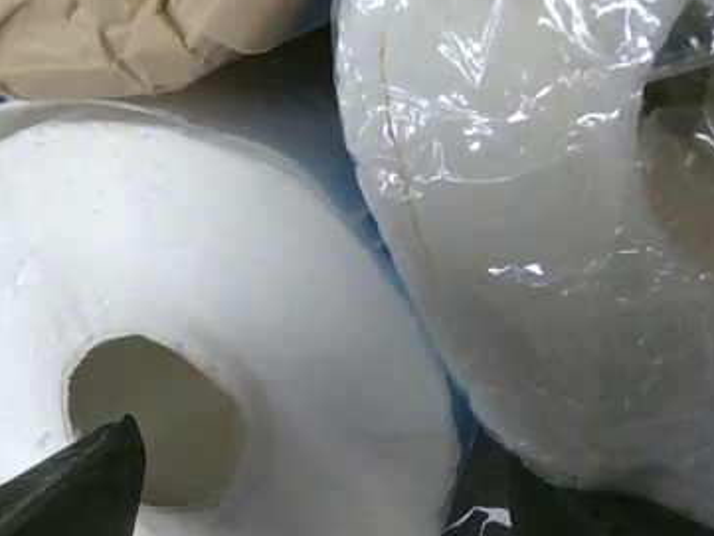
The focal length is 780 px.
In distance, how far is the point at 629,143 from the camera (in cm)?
8.3

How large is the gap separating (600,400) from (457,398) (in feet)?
0.086

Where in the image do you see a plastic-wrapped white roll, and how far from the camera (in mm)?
[663,210], 86 mm

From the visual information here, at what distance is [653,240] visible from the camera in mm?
86

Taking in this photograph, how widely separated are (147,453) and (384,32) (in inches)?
3.65

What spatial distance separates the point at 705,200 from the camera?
86 millimetres

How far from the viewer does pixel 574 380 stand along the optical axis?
0.313 feet

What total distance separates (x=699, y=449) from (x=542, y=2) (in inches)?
2.20

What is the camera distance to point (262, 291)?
11.5 centimetres

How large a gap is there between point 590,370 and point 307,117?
55mm

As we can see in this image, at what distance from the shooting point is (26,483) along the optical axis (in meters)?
0.106

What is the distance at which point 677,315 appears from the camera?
8.9cm

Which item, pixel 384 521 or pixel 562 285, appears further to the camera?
pixel 384 521

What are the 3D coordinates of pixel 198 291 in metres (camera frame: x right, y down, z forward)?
(-0.024, 0.004, 0.118)

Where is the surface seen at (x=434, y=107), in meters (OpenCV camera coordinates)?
(0.008, -0.017, 0.086)

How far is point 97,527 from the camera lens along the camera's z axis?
0.120 meters

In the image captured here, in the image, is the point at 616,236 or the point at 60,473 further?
the point at 60,473

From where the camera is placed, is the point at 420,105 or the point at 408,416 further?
the point at 408,416
